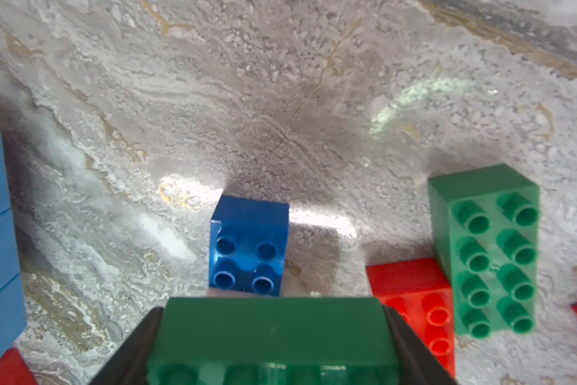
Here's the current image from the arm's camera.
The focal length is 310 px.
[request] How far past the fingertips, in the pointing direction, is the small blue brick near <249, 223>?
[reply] Approximately 36 millimeters
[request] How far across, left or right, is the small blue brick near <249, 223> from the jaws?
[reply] Left 9 millimeters
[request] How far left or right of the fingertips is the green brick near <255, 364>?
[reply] Left 4 millimeters
